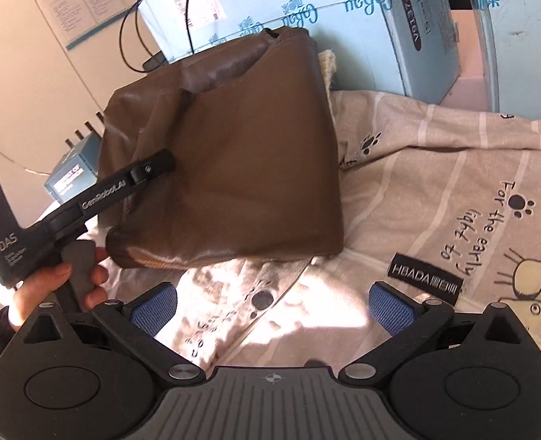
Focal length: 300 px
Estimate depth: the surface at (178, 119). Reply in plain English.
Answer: Somewhere near 25.4 cm.
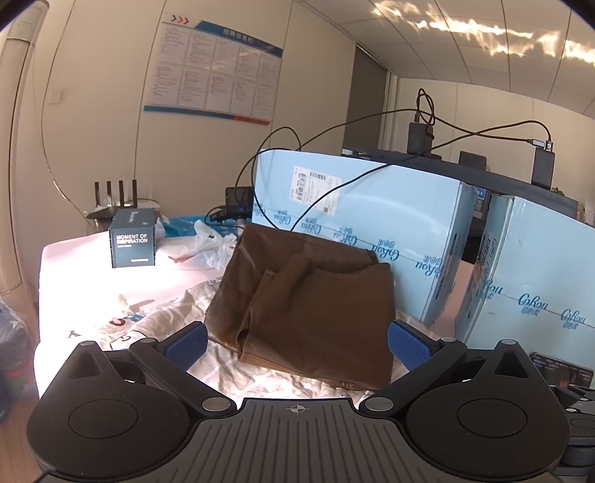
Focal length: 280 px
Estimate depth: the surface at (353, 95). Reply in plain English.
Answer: Somewhere near 302.8 cm.
